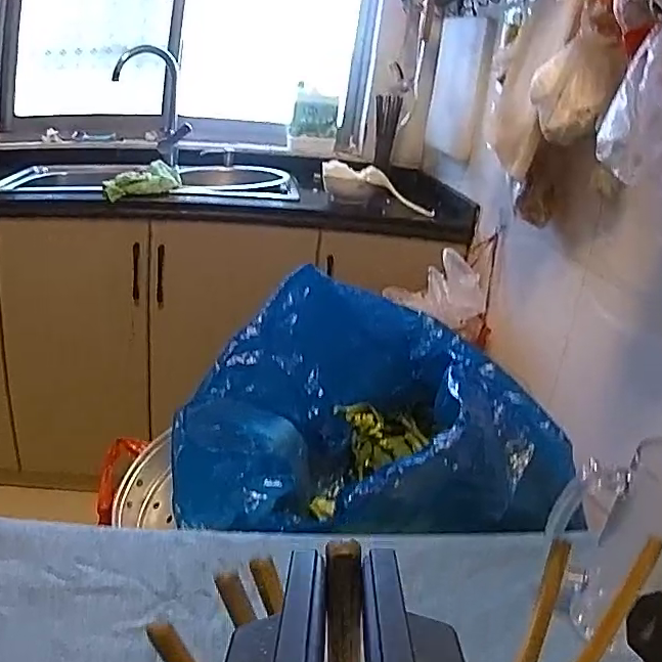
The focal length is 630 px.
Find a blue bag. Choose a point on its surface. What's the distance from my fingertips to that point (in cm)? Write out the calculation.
Where the fingertips would meet: at (343, 569), depth: about 13.1 cm
Blue bag: at (259, 437), depth: about 70.7 cm
Ahead = object depth - fingertip depth = 70.7 - 13.1 = 57.6 cm
Right of the fingertips: about -9.6 cm
Down from the fingertips: about 0.1 cm
Total distance = sqrt(ahead^2 + right^2 + down^2) = sqrt(57.6^2 + (-9.6)^2 + 0.1^2) = 58.4 cm
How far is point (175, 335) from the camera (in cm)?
138.3
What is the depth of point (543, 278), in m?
1.030
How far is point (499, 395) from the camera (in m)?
0.731
